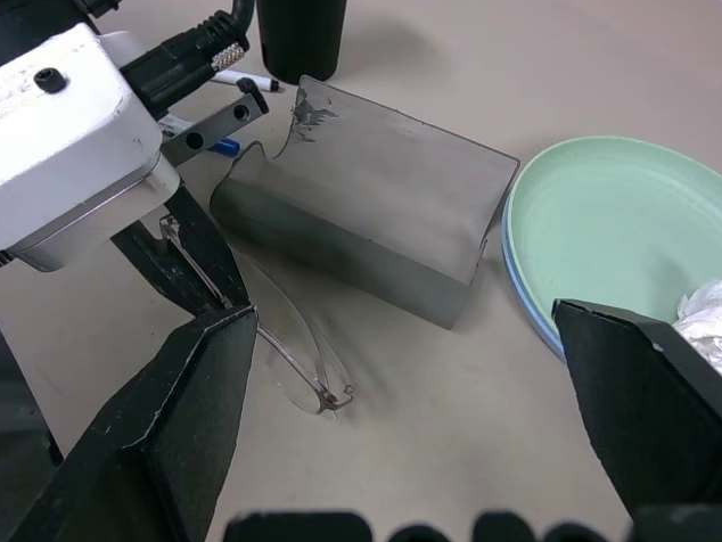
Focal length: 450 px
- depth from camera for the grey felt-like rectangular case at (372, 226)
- It's 9.3 inches away.
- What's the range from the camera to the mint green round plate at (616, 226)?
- Roughly 11.0 inches.
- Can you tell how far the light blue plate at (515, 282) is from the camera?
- I'd say 8.7 inches.
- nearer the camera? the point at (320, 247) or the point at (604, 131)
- Pretty sure it's the point at (320, 247).
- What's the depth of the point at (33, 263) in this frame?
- Roughly 3.9 inches.
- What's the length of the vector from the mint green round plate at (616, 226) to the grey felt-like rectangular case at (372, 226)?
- Somewhere around 6.2 inches.
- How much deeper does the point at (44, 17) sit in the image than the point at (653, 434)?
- 1.7 inches more distance.
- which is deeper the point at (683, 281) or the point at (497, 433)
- The point at (683, 281) sits farther back.
